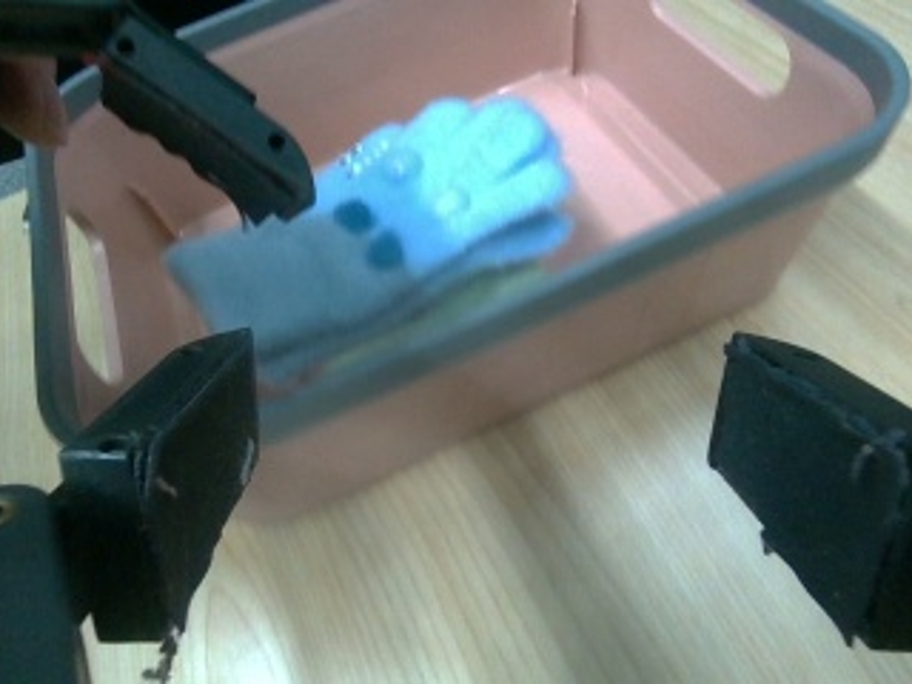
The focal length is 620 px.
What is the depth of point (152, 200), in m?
0.294
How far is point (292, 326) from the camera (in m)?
0.192
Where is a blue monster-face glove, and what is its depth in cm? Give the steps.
Position in the image: (443, 192)
Edge pixels: (206, 318), (556, 145)
Span in the image = sqrt((556 - 206)^2 + (318 - 145)^2) = 390 px
True span: about 12.7 cm
Depth = focal length * true span / span in the image = 620 * 12.7 / 390 = 20.2 cm
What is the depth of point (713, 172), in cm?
27.3
